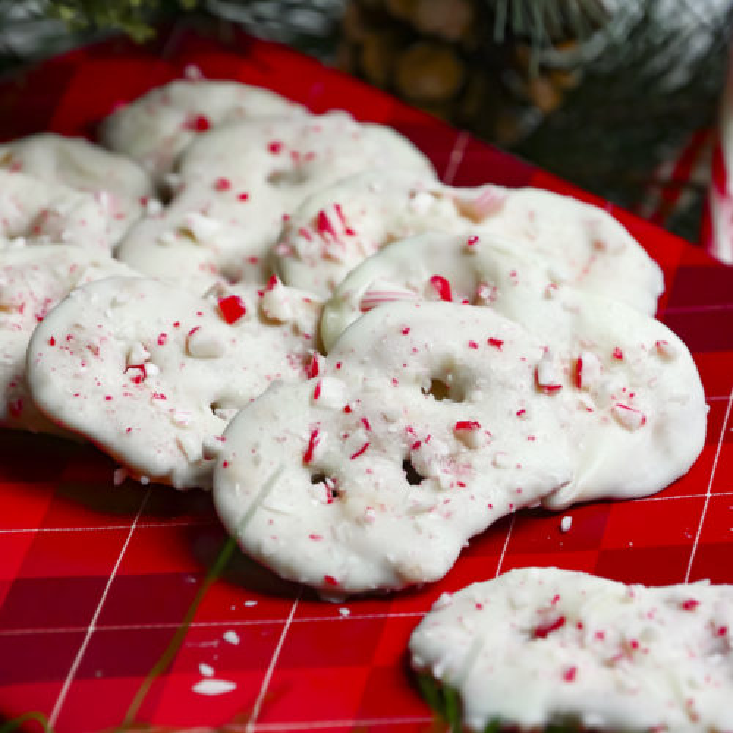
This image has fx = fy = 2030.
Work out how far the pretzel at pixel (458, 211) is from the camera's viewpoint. 16.2 in
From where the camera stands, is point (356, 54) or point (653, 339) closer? point (653, 339)
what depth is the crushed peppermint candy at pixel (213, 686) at 13.3 in
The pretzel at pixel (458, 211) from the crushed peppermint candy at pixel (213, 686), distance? 4.8 in
